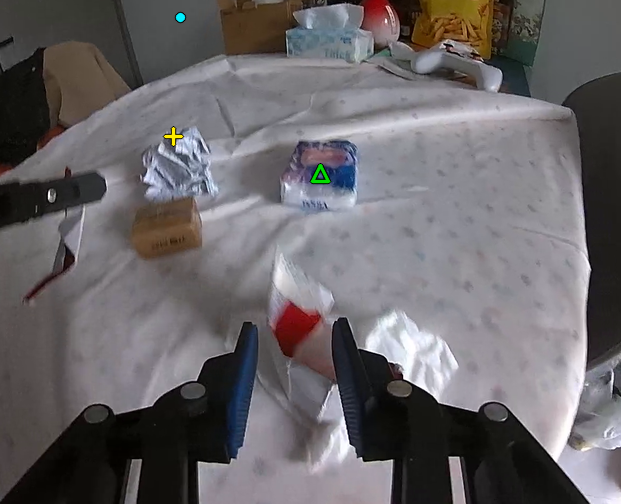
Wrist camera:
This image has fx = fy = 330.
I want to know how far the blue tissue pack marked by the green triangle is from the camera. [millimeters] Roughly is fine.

~236 mm.

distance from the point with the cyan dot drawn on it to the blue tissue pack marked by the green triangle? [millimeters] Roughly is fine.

~1434 mm.

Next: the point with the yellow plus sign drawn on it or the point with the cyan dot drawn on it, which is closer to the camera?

The point with the yellow plus sign drawn on it.

